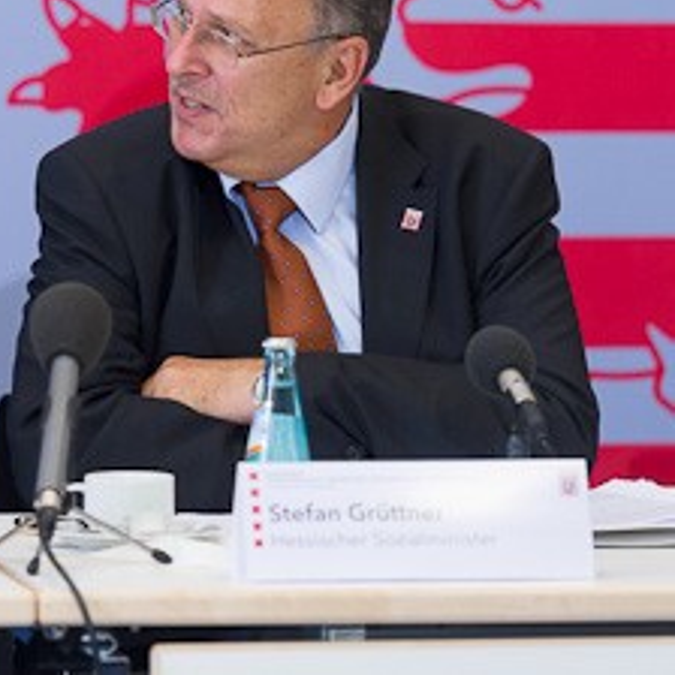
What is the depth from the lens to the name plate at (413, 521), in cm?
480.1
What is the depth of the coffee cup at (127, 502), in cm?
557.4
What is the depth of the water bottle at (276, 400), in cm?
540.6
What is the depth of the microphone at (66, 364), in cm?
492.2
